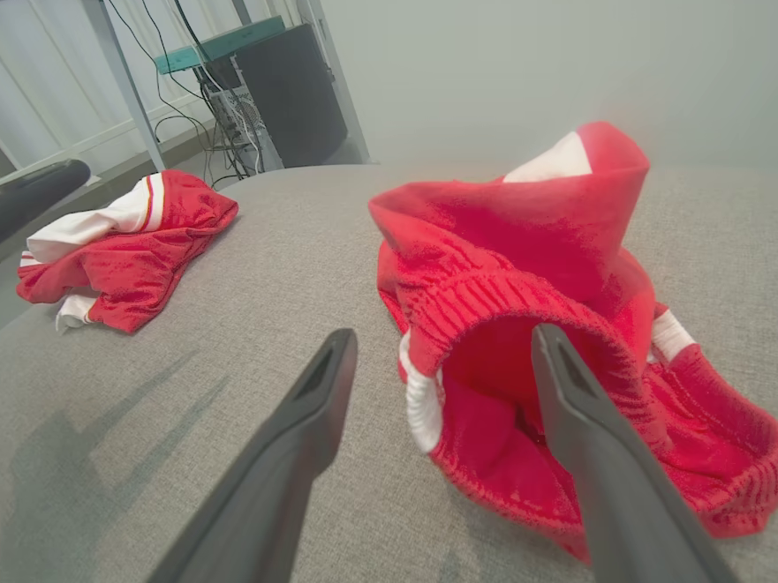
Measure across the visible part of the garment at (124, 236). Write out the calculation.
Real size ≈ 17.9 cm
Endpoints: (56, 323), (176, 171)
Size in the image = √((176 - 56)² + (323 - 171)²) = 194 px
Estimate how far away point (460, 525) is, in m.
0.169
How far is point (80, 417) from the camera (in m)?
0.280
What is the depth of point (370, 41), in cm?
75.1
